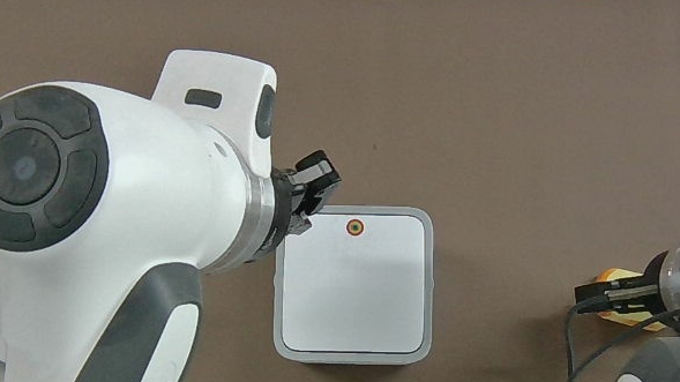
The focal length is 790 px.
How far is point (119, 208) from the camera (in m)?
0.331
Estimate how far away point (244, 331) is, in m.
0.872
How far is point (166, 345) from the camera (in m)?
0.390
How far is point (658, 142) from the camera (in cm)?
90.7
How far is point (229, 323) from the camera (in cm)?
87.6
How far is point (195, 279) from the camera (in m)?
0.406
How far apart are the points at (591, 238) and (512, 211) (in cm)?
9.4
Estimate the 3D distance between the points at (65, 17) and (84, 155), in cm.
70.0
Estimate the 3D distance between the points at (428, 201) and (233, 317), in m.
0.255
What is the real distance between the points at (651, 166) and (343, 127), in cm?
35.5
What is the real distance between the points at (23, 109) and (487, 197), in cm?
63.1
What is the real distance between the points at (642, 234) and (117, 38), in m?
0.646
